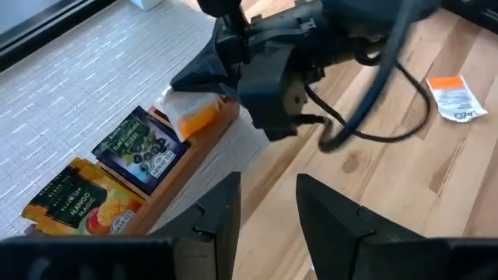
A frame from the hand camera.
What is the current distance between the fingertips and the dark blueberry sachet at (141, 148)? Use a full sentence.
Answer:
Measured from the fingertips, the dark blueberry sachet at (141, 148) is 20.3 centimeters away.
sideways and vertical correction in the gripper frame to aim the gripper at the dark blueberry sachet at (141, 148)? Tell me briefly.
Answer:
Shift 12.8 centimeters to the left and 4.2 centimeters down.
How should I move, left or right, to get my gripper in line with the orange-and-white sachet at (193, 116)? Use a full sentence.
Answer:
Measured against the claw, the orange-and-white sachet at (193, 116) lies left.
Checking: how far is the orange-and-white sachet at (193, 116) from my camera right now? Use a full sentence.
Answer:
The camera is separated from the orange-and-white sachet at (193, 116) by 28.2 centimeters.
